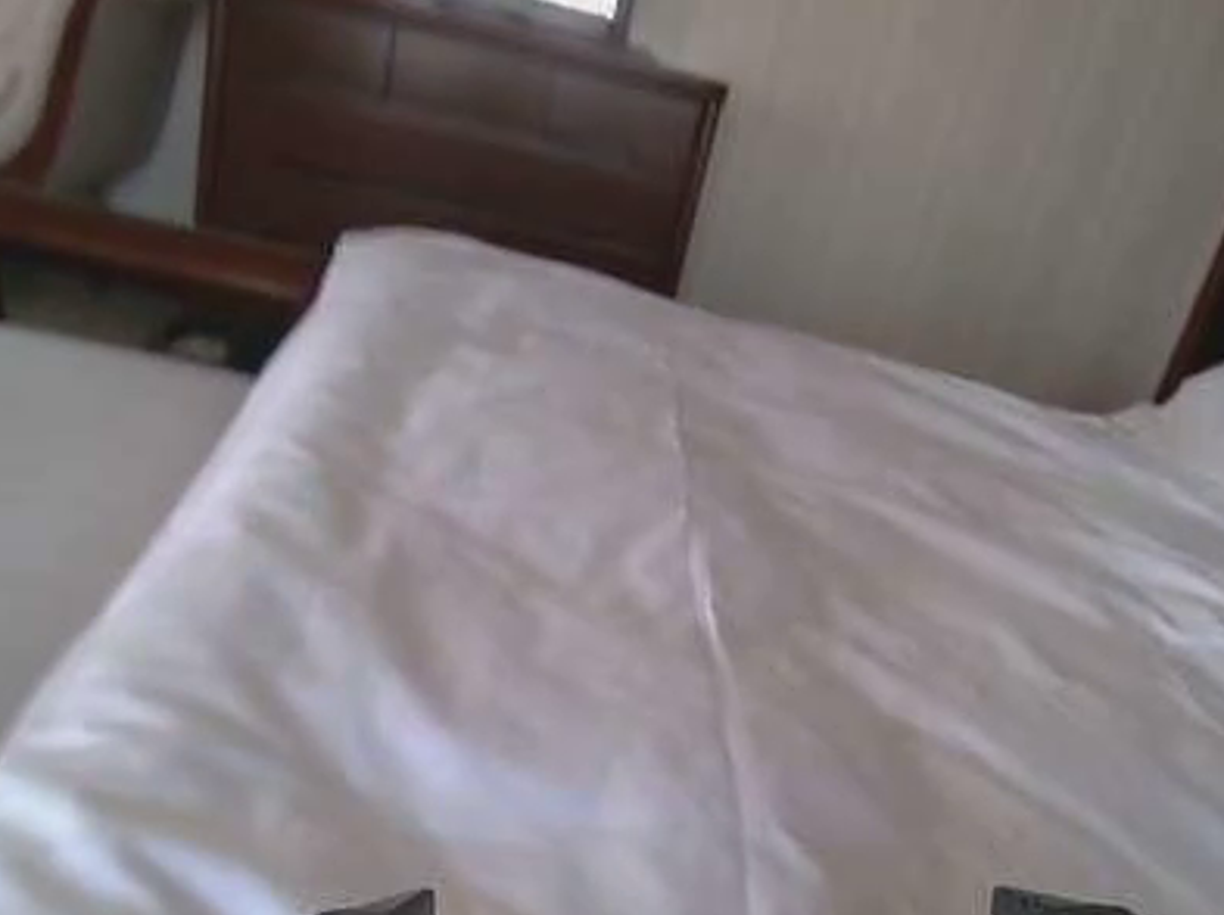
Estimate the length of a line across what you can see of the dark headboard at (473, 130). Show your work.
Physical size ~ 113.2 cm
Edges: (208, 95), (705, 162)
Size in pixels = sqrt((705 - 208)**2 + (162 - 95)**2) = 501 px
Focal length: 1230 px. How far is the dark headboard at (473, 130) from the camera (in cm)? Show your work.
Distance from the camera = focal length * physical size / size in pixels = 1230 * 113.2 / 501 = 277.9 cm
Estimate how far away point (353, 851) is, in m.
0.458
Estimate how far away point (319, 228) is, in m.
2.864
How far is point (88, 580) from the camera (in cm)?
94.0
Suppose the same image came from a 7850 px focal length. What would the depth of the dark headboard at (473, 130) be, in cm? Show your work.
Distance from the camera = focal length * physical size / size in pixels = 7850 * 113.2 / 501 = 1773.7 cm
